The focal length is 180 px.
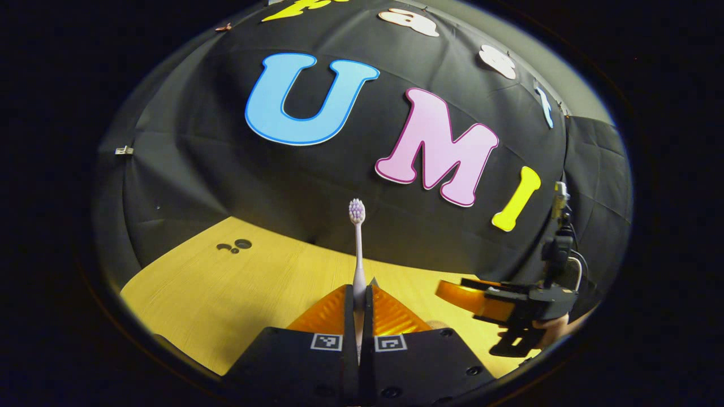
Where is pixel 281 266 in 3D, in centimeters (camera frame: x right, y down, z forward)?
(-20.4, 17.6, 41.2)

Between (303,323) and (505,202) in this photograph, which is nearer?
(303,323)

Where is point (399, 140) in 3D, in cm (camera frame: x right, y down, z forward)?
(9.7, -18.9, 42.3)

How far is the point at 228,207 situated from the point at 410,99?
2.135 feet

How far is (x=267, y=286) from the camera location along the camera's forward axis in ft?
1.06

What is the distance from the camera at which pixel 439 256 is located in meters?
0.60

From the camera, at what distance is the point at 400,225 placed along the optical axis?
53.3cm

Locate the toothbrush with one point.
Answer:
(357, 248)

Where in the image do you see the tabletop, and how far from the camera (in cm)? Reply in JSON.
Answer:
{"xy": [226, 288], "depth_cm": 25.4}

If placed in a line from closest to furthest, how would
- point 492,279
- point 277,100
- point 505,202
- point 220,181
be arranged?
point 277,100 → point 220,181 → point 505,202 → point 492,279

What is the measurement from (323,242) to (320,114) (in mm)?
423

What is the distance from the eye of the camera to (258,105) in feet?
1.13

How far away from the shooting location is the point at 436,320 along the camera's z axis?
361 millimetres

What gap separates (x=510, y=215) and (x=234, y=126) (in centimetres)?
100.2

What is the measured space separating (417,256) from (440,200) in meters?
0.24

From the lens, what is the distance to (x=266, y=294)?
11.74 inches

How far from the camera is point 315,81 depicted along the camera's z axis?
34.4 centimetres

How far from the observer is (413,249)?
1.898ft
